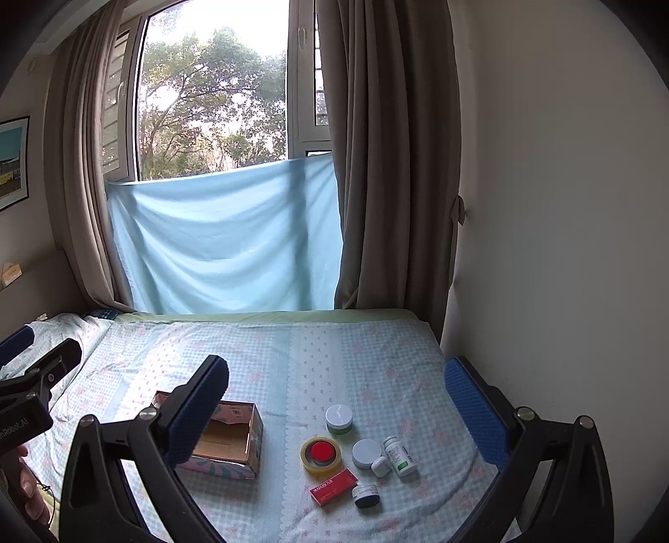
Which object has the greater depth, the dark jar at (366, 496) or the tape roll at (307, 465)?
tape roll

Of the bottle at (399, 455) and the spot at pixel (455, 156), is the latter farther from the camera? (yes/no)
Yes

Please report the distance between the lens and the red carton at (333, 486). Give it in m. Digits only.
0.432

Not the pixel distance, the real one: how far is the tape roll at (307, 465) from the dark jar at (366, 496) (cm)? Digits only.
15.4

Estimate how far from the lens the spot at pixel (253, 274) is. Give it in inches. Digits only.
48.3

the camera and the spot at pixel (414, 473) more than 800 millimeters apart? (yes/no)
No

